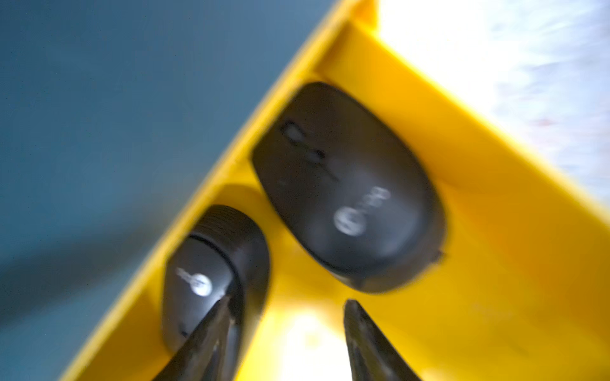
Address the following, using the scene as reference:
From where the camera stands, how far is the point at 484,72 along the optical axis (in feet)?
0.519

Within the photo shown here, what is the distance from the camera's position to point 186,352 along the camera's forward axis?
0.213ft

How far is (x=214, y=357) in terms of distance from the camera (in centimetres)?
7.7

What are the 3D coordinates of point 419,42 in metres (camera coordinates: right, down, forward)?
(0.105, -0.116, 0.179)

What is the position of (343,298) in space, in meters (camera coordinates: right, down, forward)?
(0.034, 0.069, 0.147)

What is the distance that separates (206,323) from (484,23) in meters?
0.255

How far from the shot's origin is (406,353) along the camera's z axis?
13.6 cm

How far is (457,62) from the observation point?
0.546 feet

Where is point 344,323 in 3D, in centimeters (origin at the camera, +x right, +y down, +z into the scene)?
(2.3, 5.8, 10.0)

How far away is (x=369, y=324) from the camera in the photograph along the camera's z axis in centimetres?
7.6

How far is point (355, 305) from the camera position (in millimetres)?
86

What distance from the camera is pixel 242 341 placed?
129 millimetres

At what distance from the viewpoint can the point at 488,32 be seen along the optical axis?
0.526ft
